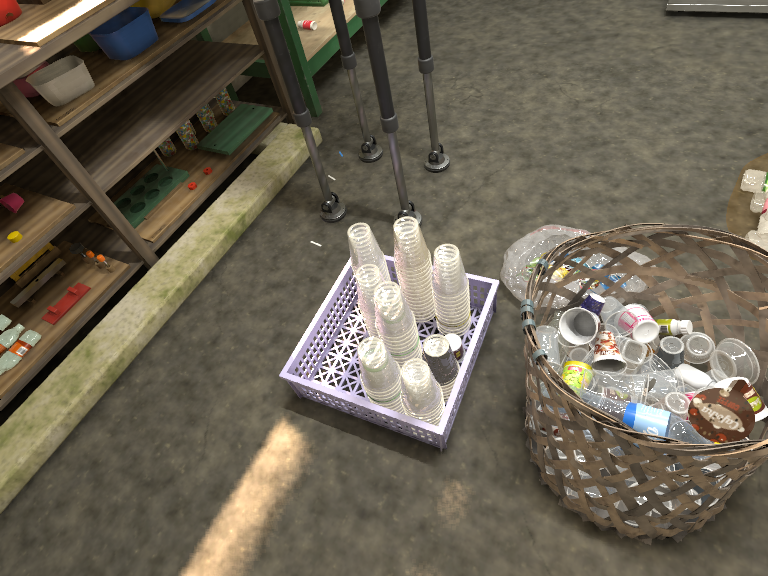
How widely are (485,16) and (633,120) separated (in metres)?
1.123

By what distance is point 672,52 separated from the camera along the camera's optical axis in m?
1.928

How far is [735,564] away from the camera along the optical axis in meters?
0.879

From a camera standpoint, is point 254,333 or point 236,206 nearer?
point 254,333

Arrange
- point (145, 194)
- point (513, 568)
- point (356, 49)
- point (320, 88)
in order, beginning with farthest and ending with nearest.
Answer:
point (356, 49)
point (320, 88)
point (145, 194)
point (513, 568)

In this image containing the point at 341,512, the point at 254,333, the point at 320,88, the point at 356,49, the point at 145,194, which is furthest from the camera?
the point at 356,49

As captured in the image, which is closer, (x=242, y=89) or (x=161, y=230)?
(x=161, y=230)

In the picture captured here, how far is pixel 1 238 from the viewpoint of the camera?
130.8cm

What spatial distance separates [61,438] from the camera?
4.203ft

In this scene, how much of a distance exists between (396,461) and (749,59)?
201.6cm

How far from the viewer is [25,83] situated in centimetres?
136.5

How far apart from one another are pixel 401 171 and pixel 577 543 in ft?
3.389

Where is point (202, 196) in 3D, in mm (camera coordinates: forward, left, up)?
(1739, 672, 339)

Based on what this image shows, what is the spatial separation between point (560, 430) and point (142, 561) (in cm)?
96.6

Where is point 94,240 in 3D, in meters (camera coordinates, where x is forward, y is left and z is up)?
(1.689, 1.041, 0.171)

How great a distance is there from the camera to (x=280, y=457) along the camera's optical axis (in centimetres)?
116.0

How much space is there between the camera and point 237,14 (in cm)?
228.5

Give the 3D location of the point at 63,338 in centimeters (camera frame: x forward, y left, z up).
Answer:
(141.9, 96.8, -15.3)

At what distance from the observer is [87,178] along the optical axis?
4.339 feet

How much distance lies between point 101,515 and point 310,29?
1964 millimetres

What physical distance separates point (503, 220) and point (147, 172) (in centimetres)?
137.1

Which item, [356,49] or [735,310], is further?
[356,49]

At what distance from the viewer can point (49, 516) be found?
1.170 m
